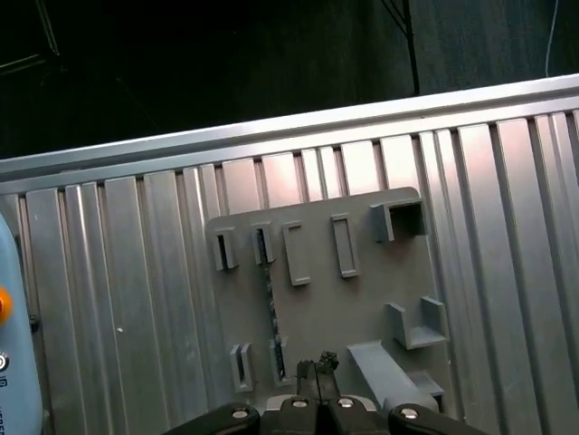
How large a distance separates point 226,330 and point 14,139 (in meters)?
1.248

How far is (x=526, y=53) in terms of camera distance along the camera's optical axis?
3.966 ft

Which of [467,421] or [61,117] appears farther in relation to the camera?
[61,117]

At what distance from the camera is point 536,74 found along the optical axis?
1.201 metres

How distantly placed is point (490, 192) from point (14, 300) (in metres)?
0.459

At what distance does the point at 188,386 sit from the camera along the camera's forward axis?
1.137 ft

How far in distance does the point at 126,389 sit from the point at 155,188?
19.8 centimetres

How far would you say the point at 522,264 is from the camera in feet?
1.157

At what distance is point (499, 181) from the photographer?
1.177 feet

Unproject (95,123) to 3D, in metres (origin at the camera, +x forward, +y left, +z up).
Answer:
(1.178, 0.638, 0.326)

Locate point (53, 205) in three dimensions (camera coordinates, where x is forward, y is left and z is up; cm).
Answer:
(35.2, 23.3, 1.7)

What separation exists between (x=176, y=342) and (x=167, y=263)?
0.077 meters

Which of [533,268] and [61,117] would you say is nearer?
[533,268]

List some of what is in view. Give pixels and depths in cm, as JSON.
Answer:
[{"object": "ram", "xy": [269, 309], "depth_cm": 34.4}, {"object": "holder", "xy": [362, 300], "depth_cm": 34.5}]

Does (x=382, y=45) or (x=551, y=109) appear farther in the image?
(x=382, y=45)

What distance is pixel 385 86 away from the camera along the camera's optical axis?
3.903 ft

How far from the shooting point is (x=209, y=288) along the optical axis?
35.0cm

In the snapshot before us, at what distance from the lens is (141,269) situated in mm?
351
